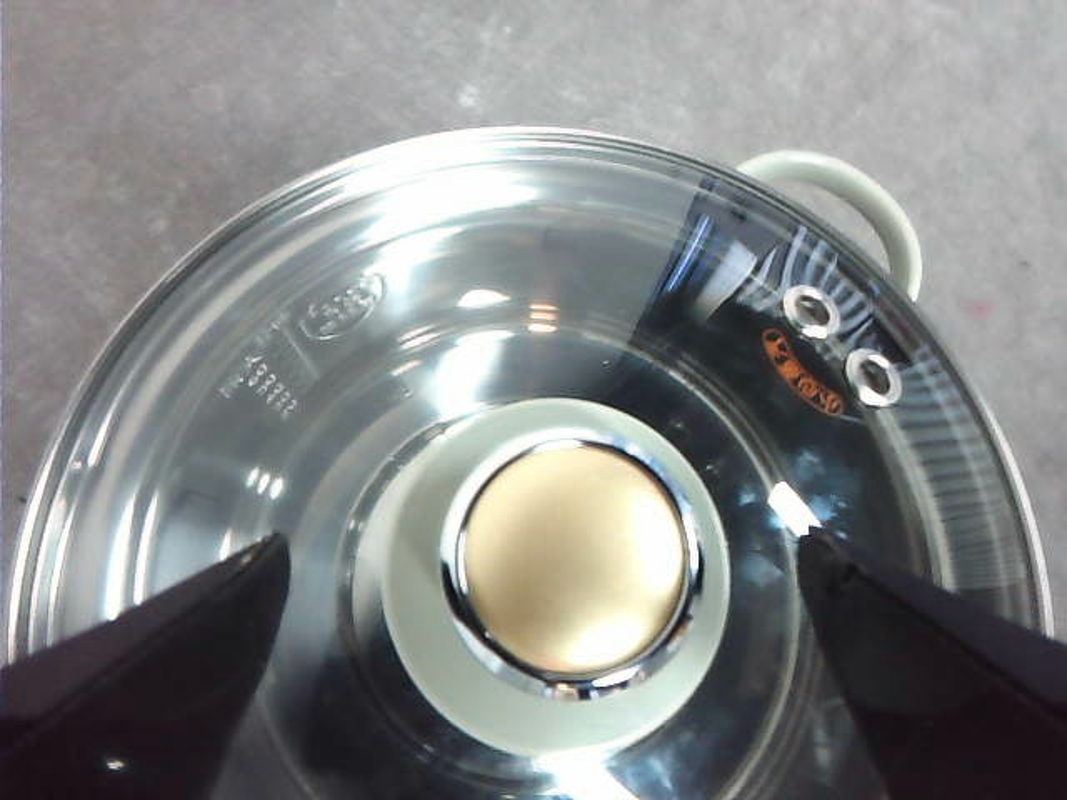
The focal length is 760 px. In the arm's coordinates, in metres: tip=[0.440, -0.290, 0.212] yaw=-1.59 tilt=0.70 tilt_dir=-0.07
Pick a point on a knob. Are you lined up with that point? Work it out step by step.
Knob: at (567, 569)
Spot straight below the gripper: (545, 553)
Offset right in the image ~ 0.003 m
Offset up in the image ~ -0.003 m
Image right, in the arm's axes = (cos(yaw), sin(yaw)) = (cos(-1.59), sin(-1.59)) = (-0.019, -1.000)
Image up, in the arm's axes = (-sin(yaw), cos(yaw)) = (1.000, -0.019)
Move = offset right * image right + offset up * image up = 0.003 * (-0.019, -1.000) + (-0.003) * (1.000, -0.019) = (-0.003, -0.003) m
Target = tip + move = (0.440, -0.290) + (-0.003, -0.003) = (0.437, -0.293) m
Length of the move = sqrt((-0.003)**2 + (-0.003)**2) = 0.004 m
Lined up (within 0.02 m)? 0.004 < 0.02, so yes
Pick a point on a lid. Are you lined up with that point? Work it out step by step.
Lid: at (335, 384)
Spot straight below the gripper: (545, 553)
Offset right in the image ~ -0.060 m
Offset up in the image ~ 0.062 m
Image right, in the arm's axes = (cos(yaw), sin(yaw)) = (cos(-1.59), sin(-1.59)) = (-0.019, -1.000)
Image up, in the arm's axes = (-sin(yaw), cos(yaw)) = (1.000, -0.019)
Move = offset right * image right + offset up * image up = -0.060 * (-0.019, -1.000) + 0.062 * (1.000, -0.019) = (0.063, 0.059) m
Target = tip + move = (0.440, -0.290) + (0.063, 0.059) = (0.503, -0.231) m
Length of the move = sqrt(0.063**2 + 0.059**2) = 0.086 m
Lined up (within 0.02 m)? 0.086 >= 0.02, so no
